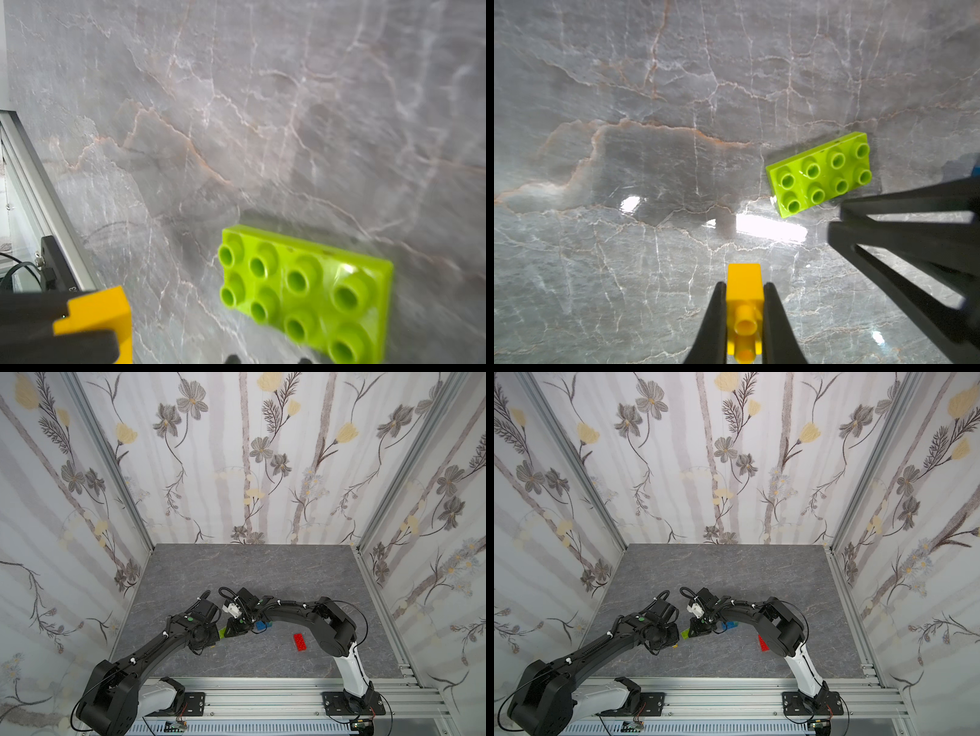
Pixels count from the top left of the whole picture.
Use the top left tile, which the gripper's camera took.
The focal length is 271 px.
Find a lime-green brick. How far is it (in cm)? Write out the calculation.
Pixel: (307, 299)
Endpoints: (224, 281), (388, 321)
Apparent size = sqrt((388 - 224)^2 + (321 - 281)^2) = 169 px
Real size: about 5.9 cm
Depth = focal length * real size / apparent size = 271 * 5.9 / 169 = 9.5 cm
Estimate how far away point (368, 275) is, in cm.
7.5
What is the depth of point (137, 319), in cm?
20.1
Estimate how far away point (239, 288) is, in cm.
10.3
